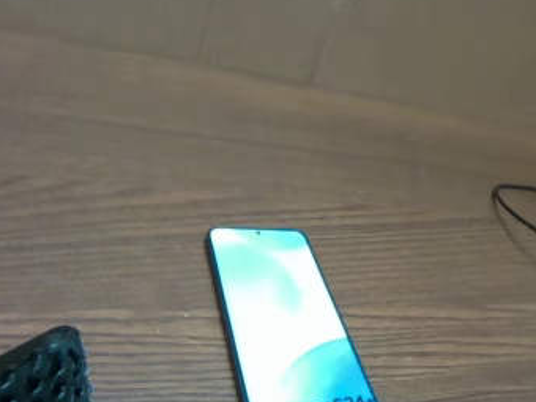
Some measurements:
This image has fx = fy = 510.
- Wrist camera up/down from the tool axis toward the phone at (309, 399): down
